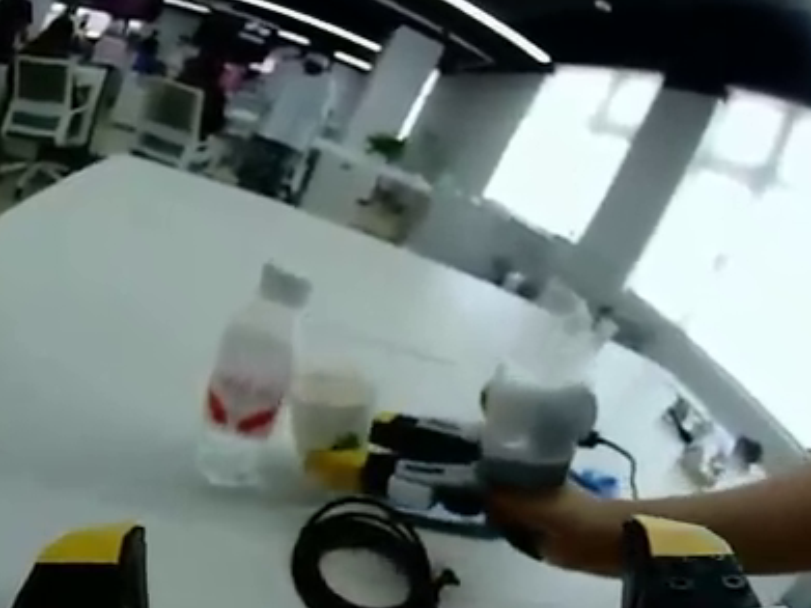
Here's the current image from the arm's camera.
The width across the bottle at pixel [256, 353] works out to 0.051 m.
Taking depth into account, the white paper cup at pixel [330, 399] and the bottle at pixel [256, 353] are 0.081 m apart.
